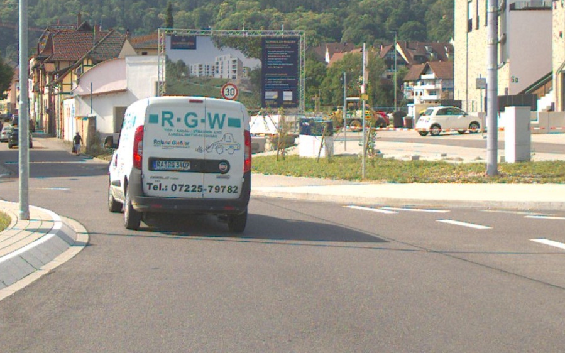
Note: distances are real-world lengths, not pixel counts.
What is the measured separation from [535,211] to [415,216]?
2370 mm

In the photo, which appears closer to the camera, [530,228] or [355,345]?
[355,345]

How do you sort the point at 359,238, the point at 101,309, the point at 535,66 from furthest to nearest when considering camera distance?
1. the point at 535,66
2. the point at 359,238
3. the point at 101,309

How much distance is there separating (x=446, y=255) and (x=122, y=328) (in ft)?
21.0

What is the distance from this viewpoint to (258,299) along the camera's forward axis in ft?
29.5

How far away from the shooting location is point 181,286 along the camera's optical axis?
373 inches

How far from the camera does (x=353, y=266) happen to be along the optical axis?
11.5 metres

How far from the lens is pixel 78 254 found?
11.5 metres

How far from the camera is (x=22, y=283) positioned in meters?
9.34

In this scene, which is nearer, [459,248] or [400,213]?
[459,248]

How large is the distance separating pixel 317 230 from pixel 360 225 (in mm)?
1455

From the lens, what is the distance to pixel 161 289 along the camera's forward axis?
9.22 metres

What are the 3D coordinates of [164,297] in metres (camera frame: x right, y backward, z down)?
(-1.02, -8.76, 0.99)

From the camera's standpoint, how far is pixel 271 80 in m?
45.3

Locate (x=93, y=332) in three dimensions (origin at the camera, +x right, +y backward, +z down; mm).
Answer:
(-1362, -7275, 1072)

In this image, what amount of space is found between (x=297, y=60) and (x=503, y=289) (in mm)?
35992

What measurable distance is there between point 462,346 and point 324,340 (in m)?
0.98

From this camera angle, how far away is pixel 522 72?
72691mm

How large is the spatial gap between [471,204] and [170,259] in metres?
10.0

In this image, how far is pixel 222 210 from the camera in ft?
45.3

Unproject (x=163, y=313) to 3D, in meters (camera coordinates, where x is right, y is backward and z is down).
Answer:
(-0.97, -8.20, 1.05)

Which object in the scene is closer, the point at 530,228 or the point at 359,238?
the point at 359,238

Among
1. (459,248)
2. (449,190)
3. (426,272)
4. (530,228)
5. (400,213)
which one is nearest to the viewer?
(426,272)
